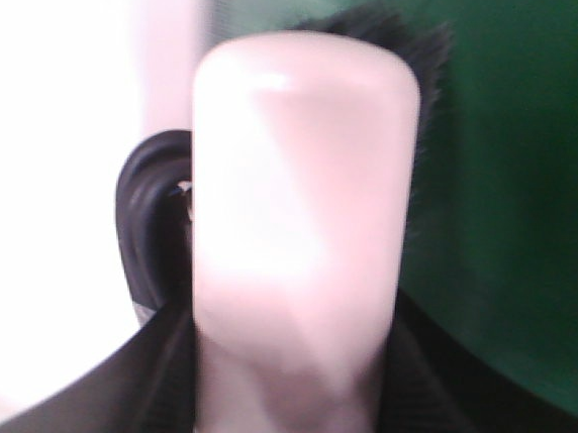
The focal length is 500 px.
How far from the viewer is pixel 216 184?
0.09 m

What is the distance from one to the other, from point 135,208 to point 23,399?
0.412 feet

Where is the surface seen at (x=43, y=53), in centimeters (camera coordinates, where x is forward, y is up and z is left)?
(14.3, 4.7, 7.1)

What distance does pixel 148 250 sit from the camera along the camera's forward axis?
0.12 m

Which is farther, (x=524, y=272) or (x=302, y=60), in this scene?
(x=524, y=272)

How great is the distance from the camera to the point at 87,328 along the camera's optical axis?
0.604 ft

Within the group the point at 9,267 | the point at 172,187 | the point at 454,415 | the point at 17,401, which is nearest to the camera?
the point at 454,415

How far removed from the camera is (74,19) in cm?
13.7

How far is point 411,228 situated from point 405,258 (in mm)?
13

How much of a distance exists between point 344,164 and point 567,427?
5.0 cm

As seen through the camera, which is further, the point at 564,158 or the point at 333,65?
the point at 564,158

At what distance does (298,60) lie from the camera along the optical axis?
85 mm

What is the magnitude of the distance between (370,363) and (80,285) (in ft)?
0.39

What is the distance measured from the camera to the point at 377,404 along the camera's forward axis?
10.2cm

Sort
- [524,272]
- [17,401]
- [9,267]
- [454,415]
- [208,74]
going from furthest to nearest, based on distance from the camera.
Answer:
[17,401] → [9,267] → [524,272] → [208,74] → [454,415]

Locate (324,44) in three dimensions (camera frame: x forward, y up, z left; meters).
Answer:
(0.088, 0.031, -0.006)

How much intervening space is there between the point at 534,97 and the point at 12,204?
0.16 metres

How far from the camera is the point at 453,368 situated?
0.08m

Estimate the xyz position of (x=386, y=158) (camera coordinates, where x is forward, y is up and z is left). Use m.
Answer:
(0.091, 0.011, -0.018)

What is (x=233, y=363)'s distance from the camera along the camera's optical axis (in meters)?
0.10

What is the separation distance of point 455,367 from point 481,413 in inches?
0.51

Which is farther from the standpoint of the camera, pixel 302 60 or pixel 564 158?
pixel 564 158

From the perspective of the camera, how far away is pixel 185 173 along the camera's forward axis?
0.416ft
